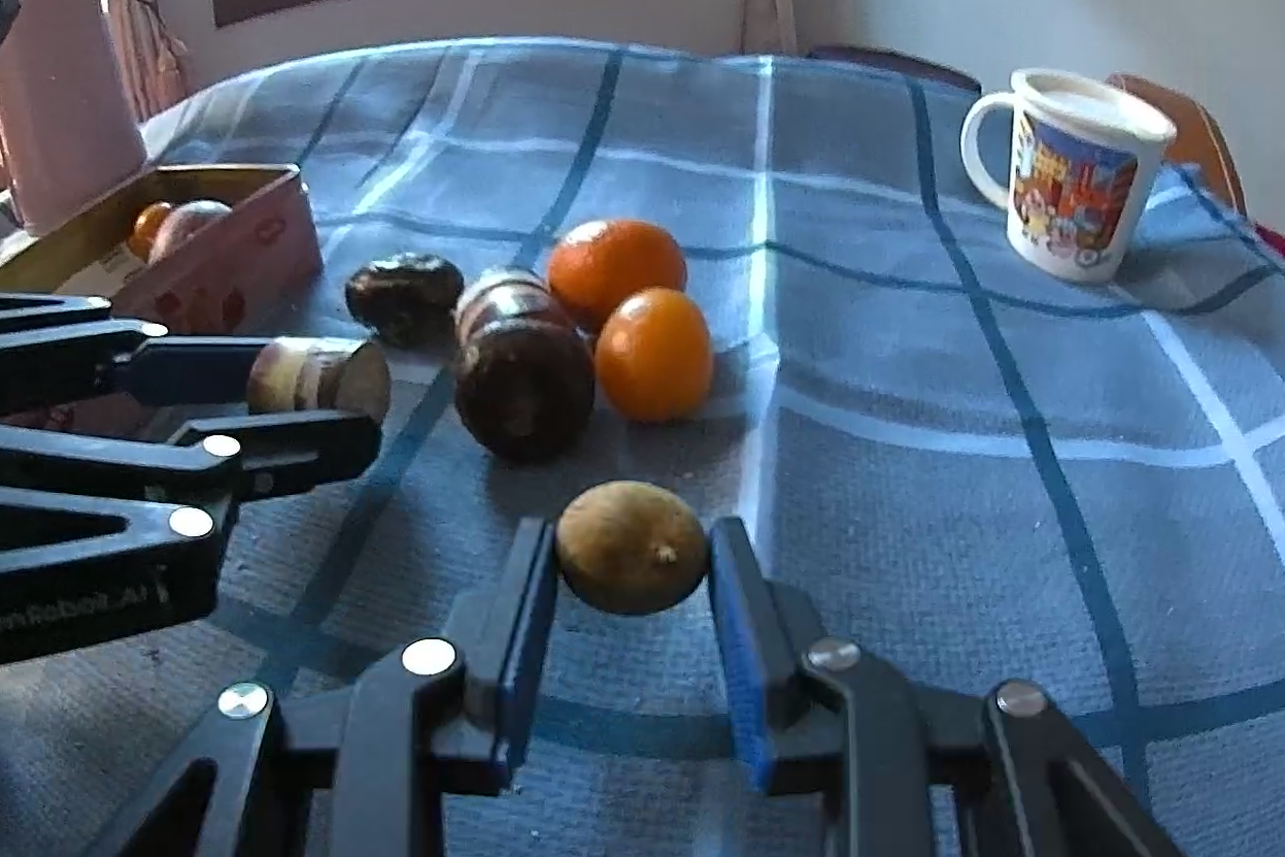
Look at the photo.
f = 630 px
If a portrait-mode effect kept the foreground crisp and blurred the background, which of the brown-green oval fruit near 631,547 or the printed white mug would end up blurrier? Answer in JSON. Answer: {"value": "the printed white mug"}
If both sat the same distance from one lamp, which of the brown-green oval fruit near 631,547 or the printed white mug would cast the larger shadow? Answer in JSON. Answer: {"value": "the printed white mug"}
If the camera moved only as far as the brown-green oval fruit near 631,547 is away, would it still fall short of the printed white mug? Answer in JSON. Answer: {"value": "yes"}
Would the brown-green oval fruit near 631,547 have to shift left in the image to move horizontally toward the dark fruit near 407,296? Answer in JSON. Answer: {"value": "yes"}
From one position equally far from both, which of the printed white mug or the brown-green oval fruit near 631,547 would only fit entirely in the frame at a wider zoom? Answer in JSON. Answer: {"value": "the printed white mug"}
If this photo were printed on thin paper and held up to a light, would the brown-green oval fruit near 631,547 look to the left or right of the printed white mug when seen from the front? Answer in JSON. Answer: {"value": "left"}
